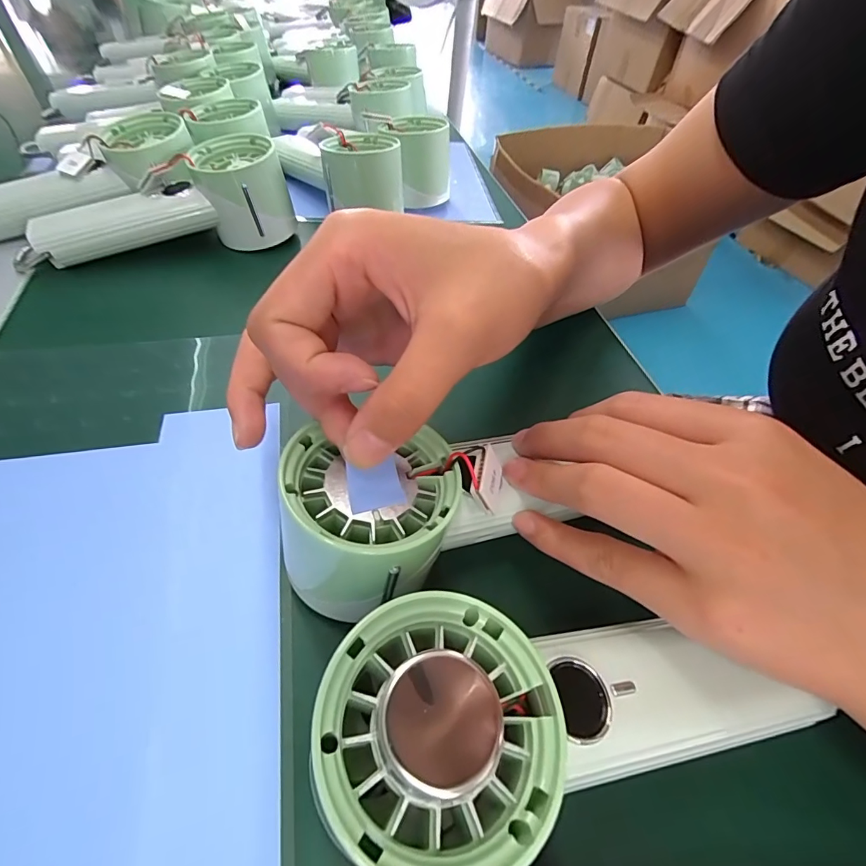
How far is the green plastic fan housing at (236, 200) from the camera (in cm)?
34.3
